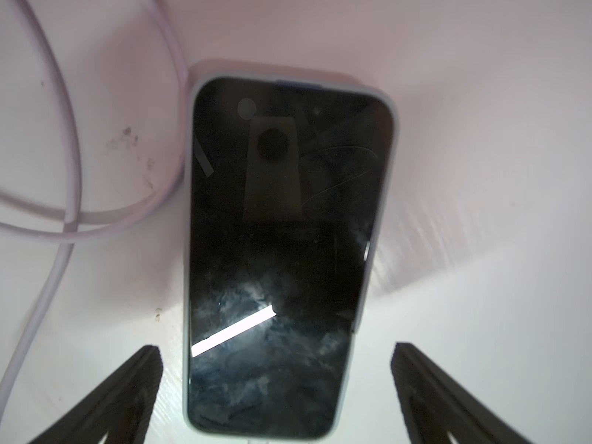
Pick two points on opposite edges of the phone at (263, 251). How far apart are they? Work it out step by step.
True size ≈ 7.6 cm
Edge pixels: (185, 247), (373, 258)
Size in the image = √((373 − 185)² + (258 − 247)²) = 188 px
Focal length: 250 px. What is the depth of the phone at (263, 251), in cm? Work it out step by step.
Distance = focal length × true size / size in the image = 250 × 7.6 / 188 = 10.1 cm
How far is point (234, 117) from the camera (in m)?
0.087
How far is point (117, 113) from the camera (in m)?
0.096
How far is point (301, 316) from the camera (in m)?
0.106
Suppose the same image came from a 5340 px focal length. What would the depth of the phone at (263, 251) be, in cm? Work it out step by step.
Distance = focal length × true size / size in the image = 5340 × 7.6 / 188 = 215.9 cm
